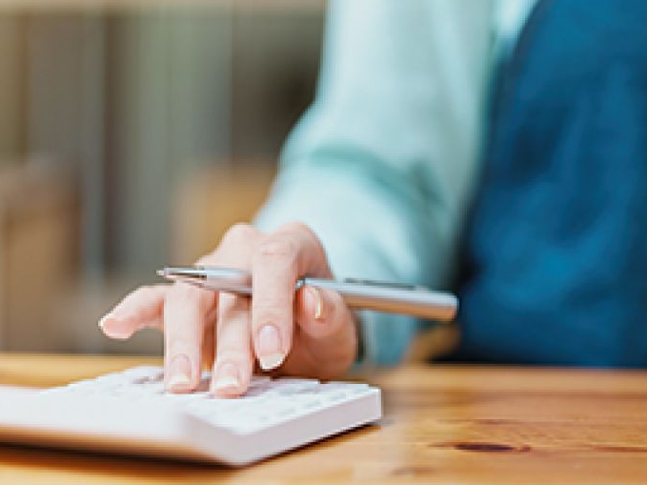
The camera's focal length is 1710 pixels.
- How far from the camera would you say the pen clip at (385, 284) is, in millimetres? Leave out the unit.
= 758
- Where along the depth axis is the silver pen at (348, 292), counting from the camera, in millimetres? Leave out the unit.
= 737
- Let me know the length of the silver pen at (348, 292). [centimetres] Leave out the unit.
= 13.2
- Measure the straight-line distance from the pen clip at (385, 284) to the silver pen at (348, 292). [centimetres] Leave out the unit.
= 2.7
